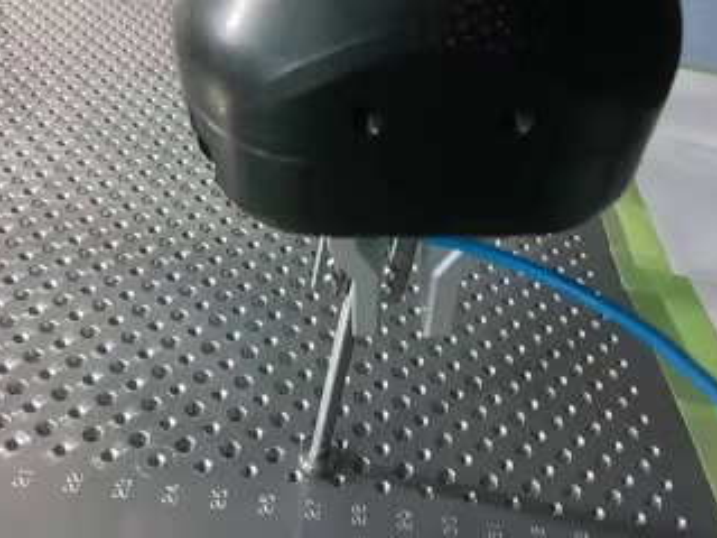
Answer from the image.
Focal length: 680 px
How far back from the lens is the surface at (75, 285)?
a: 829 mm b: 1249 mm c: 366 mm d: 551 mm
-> c
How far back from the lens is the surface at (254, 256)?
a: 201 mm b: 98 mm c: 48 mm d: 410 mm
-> d
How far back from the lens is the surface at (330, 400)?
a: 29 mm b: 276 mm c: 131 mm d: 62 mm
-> b
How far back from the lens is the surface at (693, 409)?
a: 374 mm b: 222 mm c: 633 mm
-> a
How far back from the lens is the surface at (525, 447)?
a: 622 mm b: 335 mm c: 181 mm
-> b
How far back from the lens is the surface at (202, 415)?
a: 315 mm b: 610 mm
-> a
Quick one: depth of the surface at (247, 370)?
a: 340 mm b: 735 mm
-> a
